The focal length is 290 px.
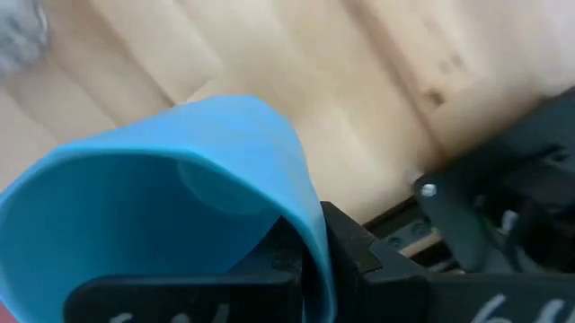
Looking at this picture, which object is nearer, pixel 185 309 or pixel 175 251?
pixel 185 309

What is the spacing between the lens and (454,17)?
0.588 ft

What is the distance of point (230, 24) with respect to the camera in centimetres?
18.5

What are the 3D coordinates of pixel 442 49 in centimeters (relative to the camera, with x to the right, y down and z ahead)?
(10.0, -7.3, 18.7)

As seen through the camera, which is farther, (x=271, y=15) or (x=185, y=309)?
(x=271, y=15)

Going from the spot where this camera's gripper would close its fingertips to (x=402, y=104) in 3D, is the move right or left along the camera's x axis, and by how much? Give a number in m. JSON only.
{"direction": "right", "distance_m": 0.069}

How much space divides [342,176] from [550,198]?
0.121 m

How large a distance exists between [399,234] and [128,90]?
0.221 meters

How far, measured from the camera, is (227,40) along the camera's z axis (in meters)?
0.188

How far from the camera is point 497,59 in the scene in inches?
7.40

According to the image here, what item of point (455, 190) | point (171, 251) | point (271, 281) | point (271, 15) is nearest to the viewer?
point (271, 281)

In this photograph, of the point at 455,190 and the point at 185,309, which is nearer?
the point at 185,309

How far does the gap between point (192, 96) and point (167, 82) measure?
0.061 ft

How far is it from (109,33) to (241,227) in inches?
5.98

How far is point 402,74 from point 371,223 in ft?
0.382

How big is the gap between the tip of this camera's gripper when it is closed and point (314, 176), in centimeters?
11.6

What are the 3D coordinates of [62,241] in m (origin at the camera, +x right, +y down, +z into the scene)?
(-0.072, 0.025, 0.093)

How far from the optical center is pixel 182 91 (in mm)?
202

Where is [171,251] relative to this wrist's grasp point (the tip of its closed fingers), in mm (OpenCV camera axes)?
(-64, 23, 27)

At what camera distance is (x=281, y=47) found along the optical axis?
0.189m

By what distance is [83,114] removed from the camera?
210 mm

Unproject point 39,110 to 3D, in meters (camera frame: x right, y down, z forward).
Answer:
(-0.178, -0.038, 0.209)

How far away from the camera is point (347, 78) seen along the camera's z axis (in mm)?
195

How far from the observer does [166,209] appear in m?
0.147

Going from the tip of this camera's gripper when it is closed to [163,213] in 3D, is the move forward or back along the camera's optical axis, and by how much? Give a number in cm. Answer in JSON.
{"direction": "forward", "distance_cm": 3.5}

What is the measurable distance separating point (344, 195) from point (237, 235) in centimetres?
10.0

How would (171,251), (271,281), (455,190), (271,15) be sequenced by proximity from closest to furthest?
(271,281)
(171,251)
(271,15)
(455,190)
